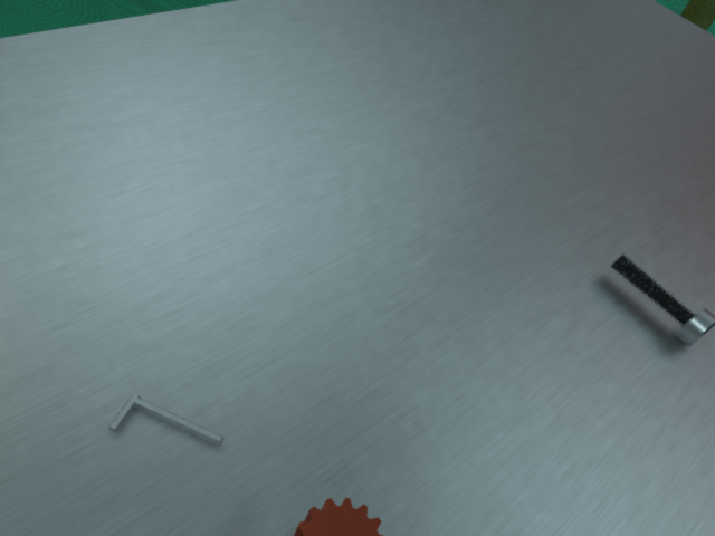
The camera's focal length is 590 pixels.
How far is the spot at (x=15, y=50) from me, looking through this camera?
Answer: About 39.5 cm from the camera.
Farther one, the spot at (x=421, y=156) or the bolt at pixel (x=666, y=303)?
Answer: The farther one is the spot at (x=421, y=156).
How far off is the spot at (x=91, y=143) from whoever took this picture?
Answer: Roughly 35.3 cm from the viewpoint.
Find out if the spot at (x=391, y=507) is farther than 19 cm from the camera
Answer: yep
how far away is the spot at (x=298, y=481) from the camera in this shot
Answer: The spot at (x=298, y=481) sits about 24.9 cm away.
